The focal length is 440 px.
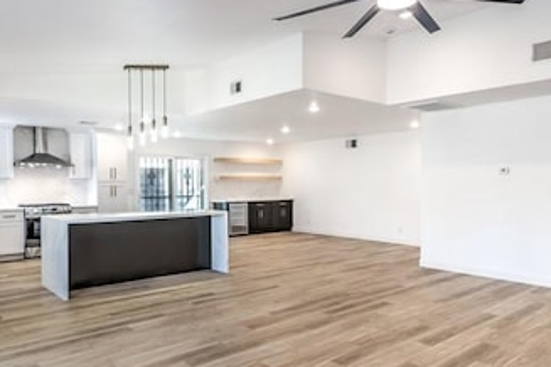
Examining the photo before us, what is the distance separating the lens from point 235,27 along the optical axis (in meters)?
4.54

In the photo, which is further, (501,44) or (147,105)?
(147,105)

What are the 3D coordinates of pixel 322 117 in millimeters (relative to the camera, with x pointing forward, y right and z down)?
(7387, 809, -1135)

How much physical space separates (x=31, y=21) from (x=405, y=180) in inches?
297

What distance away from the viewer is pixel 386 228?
382 inches

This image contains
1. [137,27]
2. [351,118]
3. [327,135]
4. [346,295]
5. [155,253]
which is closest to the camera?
[137,27]

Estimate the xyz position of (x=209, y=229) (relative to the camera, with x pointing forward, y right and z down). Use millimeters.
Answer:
(6786, -1004, 707)

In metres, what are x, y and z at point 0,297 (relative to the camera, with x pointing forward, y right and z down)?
(5.29, -3.25, 1.34)

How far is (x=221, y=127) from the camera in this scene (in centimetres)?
854

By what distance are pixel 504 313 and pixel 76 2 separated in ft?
16.0

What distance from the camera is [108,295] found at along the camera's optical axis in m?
5.32

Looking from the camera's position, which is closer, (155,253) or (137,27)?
(137,27)

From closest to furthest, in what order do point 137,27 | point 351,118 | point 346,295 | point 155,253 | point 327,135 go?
point 137,27
point 346,295
point 155,253
point 351,118
point 327,135

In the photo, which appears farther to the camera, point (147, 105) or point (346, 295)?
point (147, 105)

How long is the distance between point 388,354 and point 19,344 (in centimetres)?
307

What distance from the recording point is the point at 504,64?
4714 mm

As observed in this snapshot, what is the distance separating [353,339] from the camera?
3750 millimetres

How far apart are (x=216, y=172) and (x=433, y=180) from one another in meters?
6.14

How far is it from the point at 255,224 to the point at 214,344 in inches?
305

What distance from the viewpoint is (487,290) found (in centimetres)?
532

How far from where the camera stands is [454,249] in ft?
21.1

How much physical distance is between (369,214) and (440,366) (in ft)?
22.9

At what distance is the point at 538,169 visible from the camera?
18.0 feet
